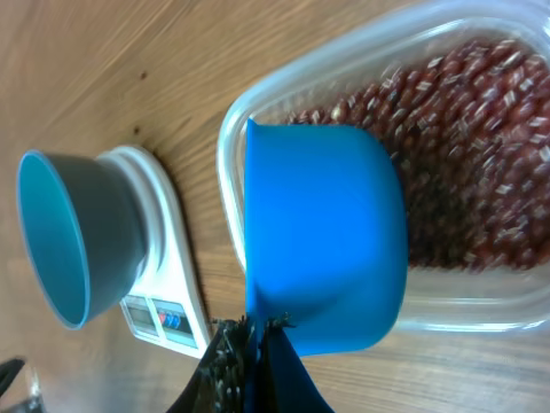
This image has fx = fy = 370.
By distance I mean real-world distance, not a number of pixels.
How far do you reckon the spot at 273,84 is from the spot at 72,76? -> Approx. 418 mm
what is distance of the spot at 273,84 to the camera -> Approx. 167 mm
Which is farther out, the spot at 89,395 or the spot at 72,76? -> The spot at 89,395
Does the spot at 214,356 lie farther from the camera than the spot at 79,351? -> No
